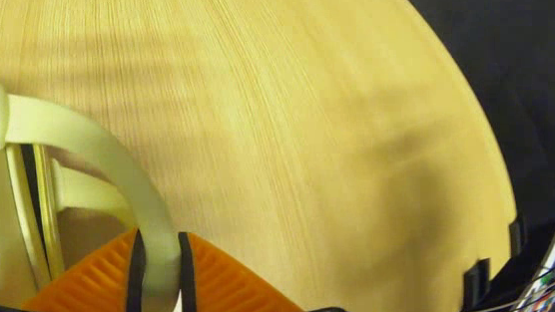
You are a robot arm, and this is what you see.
Figure out whether pixel (192, 119) or pixel (184, 253) is nearer the camera. Pixel (184, 253)
Work out how far the wooden table at pixel (246, 87) is from the camera's viewpoint. 33.4 centimeters
Along the viewing direction, how far away is pixel (131, 100)? 27.4 centimeters
What distance separates pixel (329, 128) from the camera? 36.2 centimeters
How far does pixel (33, 92) lie from the point of view of this shot? 23.1 centimeters
Which one's nearer, pixel (104, 112) or pixel (352, 93)? Pixel (104, 112)
How far is pixel (352, 93) away from the wooden table at pixel (246, 87)? 14.9 centimeters
